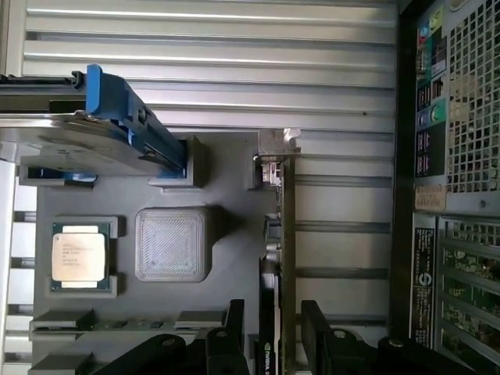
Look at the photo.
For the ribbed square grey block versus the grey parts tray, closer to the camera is the ribbed square grey block.
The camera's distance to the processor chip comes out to 23.9 centimeters.
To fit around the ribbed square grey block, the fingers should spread 3.0 centimeters.
